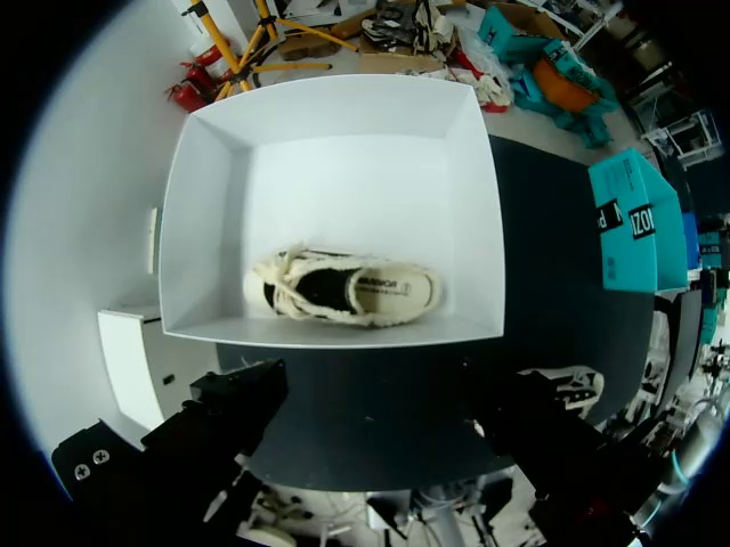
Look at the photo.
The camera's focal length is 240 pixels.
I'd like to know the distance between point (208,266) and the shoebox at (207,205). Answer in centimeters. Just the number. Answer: 9
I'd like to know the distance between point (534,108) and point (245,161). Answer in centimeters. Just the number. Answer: 169
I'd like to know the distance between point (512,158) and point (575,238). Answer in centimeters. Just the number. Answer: 20
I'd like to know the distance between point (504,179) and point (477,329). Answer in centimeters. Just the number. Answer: 28
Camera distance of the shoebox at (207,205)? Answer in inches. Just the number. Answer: 12
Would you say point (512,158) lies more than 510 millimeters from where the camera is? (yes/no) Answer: No
